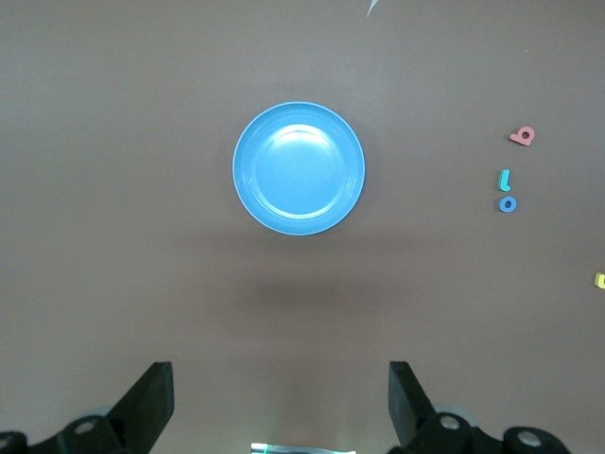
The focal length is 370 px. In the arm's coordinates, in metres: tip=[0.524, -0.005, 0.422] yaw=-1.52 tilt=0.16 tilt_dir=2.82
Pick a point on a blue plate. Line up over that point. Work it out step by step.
Blue plate: pixel (299, 165)
Going straight down, the gripper lands at: (314, 206)
Gap right in the image ≈ -0.024 m
Gap up in the image ≈ 0.062 m
Image right, in the arm's axes = (cos(yaw), sin(yaw)) = (cos(-1.52), sin(-1.52)) = (0.051, -0.999)
Image up, in the arm's axes = (-sin(yaw), cos(yaw)) = (0.999, 0.051)
Move = gap right × image right + gap up × image up = -0.024 × (0.051, -0.999) + 0.062 × (0.999, 0.051) = (0.061, 0.027) m
Goal = tip + move = (0.524, -0.005) + (0.061, 0.027) = (0.585, 0.022) m
Length of the move = √(0.061² + 0.027²) = 0.067 m
Lined up before the move (within 0.02 m)? 0.067 ≥ 0.02, so no
